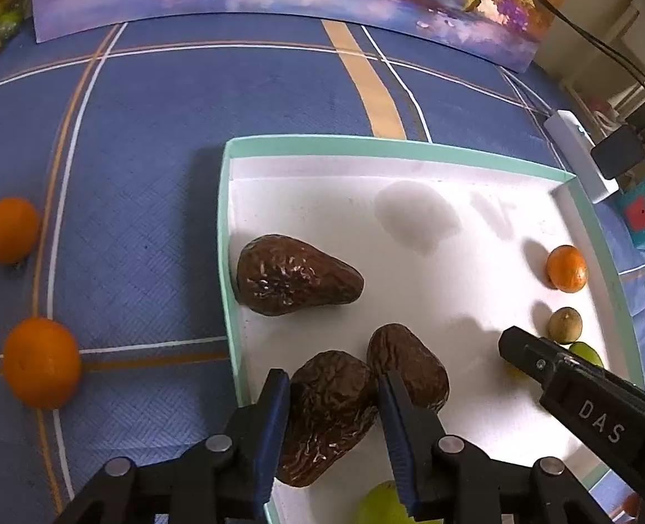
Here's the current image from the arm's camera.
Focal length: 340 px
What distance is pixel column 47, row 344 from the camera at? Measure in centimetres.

10.0

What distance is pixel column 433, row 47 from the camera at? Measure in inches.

12.6

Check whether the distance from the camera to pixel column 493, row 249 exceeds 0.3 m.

no

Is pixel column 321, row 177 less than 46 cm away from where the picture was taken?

yes

